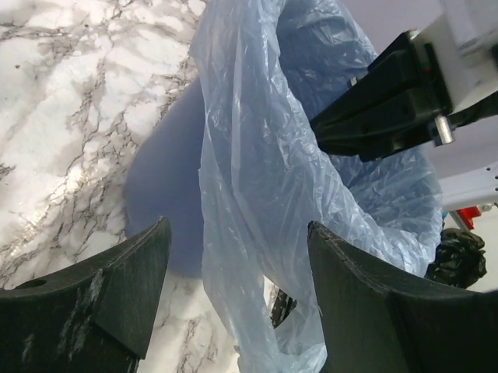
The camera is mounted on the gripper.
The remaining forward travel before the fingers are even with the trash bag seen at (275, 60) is 0.068 m.
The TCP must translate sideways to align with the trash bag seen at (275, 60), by 0.019 m to the right.
